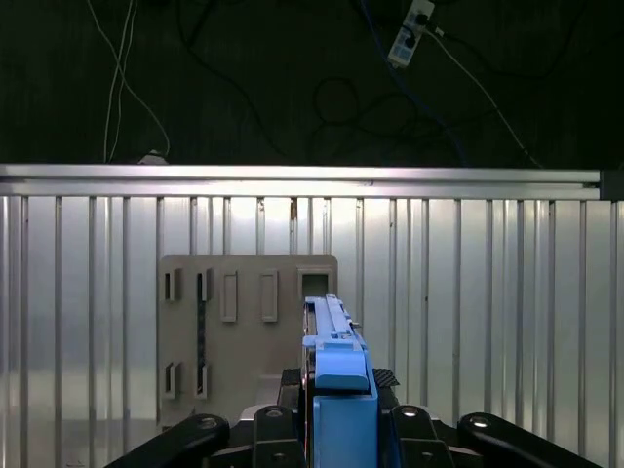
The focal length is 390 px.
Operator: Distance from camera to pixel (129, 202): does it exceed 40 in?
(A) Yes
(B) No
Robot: B
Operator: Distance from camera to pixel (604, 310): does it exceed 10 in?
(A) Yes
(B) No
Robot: A
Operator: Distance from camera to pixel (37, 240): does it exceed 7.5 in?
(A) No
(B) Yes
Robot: B
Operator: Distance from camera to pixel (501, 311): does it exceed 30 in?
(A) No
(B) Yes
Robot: A
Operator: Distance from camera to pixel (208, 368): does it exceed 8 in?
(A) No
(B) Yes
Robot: B
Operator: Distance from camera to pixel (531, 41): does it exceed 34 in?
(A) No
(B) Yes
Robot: B
